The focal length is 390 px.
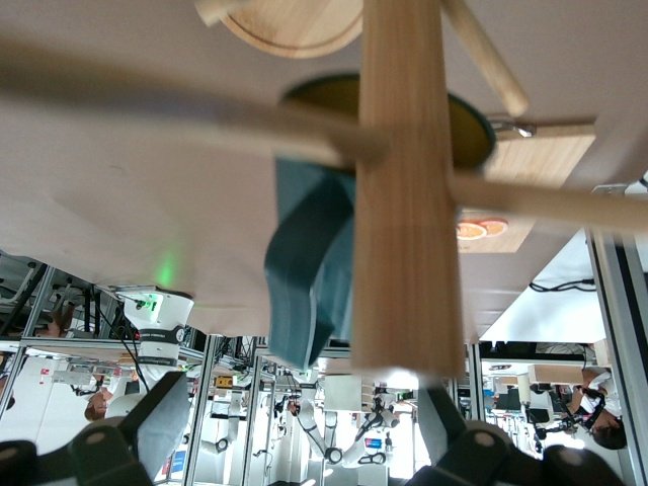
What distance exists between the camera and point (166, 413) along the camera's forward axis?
0.430 feet

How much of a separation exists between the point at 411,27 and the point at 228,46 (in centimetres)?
28.8

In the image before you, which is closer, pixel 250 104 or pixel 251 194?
pixel 250 104

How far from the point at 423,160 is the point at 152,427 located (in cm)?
11.3

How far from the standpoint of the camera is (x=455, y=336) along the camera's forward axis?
87 millimetres

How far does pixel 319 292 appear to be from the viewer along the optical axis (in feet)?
0.481

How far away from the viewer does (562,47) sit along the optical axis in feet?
1.096

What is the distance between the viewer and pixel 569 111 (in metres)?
0.402

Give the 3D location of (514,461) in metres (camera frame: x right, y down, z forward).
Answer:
(0.048, 0.055, 0.100)

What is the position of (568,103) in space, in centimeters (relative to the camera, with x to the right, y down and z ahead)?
(24.3, -14.5, 39.2)

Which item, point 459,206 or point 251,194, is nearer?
point 459,206

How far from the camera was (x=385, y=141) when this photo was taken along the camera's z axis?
10.0 centimetres

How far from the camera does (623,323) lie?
1.509ft

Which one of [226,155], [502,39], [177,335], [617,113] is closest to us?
[502,39]

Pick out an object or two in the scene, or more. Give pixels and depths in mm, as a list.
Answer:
- cup (309,243): 139 mm
- central post (405,182): 97 mm
- teal handle (305,274): 141 mm

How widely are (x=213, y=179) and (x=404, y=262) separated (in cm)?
51.7

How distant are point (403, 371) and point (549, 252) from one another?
30.31 inches

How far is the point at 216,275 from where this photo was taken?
3.239 ft
